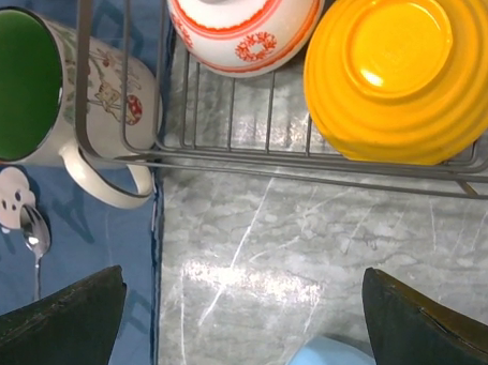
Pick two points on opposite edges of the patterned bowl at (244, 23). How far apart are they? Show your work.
Physical size ≈ 9.6 cm
Edge pixels: (173, 24), (315, 24)
Size in the image = 315 − 173 = 142 px
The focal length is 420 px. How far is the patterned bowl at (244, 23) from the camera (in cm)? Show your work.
Distance = focal length × physical size ÷ size in the image = 420 × 9.6 ÷ 142 = 28.4 cm
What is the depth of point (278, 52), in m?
0.282
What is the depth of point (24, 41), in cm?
29.4
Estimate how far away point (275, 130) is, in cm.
32.8
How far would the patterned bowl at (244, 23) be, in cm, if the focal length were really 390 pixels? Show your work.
Distance = focal length × physical size ÷ size in the image = 390 × 9.6 ÷ 142 = 26.4 cm
